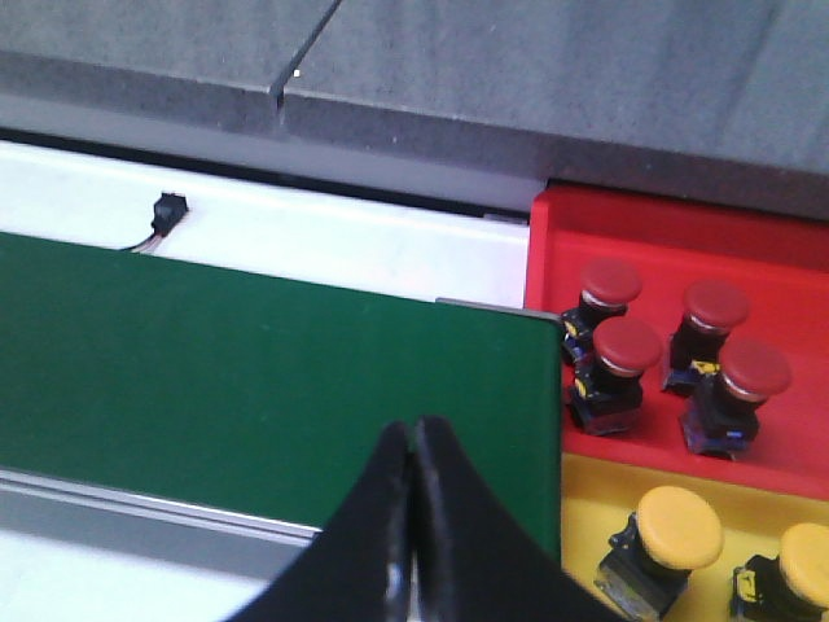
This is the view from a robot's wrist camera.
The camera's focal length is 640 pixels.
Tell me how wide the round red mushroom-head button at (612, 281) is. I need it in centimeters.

3.6 centimeters wide.

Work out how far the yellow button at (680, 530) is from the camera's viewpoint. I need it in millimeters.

Around 283 millimeters.

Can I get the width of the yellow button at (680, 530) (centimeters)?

Somewhere near 3.5 centimeters.

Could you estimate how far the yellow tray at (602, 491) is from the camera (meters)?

Approximately 0.370 meters.

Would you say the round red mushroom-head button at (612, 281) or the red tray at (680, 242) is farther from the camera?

The more distant is the red tray.

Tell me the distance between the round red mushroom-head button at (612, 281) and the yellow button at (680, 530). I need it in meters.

I get 0.157 meters.

